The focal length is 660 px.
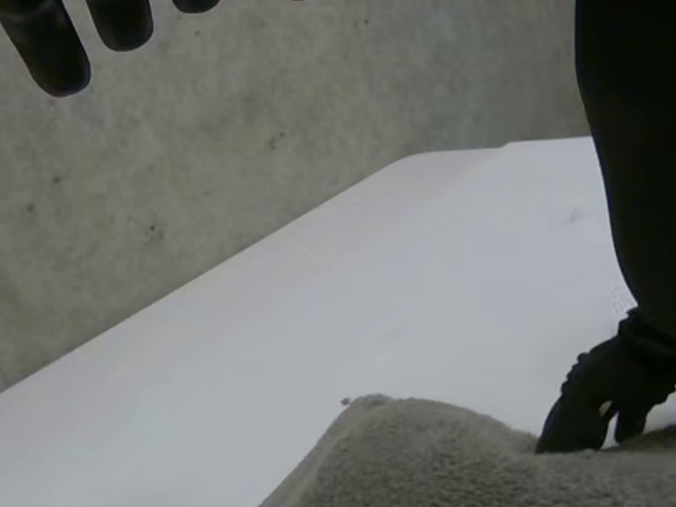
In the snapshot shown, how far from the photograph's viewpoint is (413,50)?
3.342 feet

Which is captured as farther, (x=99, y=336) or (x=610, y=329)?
(x=99, y=336)

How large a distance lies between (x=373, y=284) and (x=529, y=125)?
79.4 cm

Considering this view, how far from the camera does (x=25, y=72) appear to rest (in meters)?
0.630

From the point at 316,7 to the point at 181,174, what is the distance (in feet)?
1.022

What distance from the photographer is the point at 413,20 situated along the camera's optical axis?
101.7 cm

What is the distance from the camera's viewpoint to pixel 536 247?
22.22 inches

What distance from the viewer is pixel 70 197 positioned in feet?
2.199

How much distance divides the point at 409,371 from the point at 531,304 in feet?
0.355

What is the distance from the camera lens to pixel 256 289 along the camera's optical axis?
2.214 feet

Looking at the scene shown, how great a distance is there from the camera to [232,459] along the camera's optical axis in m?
0.412

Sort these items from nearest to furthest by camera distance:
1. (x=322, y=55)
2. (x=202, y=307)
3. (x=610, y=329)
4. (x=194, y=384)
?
1. (x=610, y=329)
2. (x=194, y=384)
3. (x=202, y=307)
4. (x=322, y=55)

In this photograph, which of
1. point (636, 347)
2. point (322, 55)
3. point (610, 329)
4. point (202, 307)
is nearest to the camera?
point (636, 347)

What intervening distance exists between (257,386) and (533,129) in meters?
0.959

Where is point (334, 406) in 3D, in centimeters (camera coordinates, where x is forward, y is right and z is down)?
(43.4, -0.3, 10.0)

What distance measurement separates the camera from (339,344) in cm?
51.0

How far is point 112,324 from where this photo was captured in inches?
27.95

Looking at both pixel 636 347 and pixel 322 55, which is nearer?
pixel 636 347

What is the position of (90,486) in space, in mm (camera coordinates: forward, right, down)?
(429, -163, 154)

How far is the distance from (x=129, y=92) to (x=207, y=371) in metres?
0.344

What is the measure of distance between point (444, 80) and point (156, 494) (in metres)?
0.854

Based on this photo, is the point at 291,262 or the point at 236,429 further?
the point at 291,262

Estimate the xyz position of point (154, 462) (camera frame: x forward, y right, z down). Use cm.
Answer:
(43.4, -12.2, 13.9)
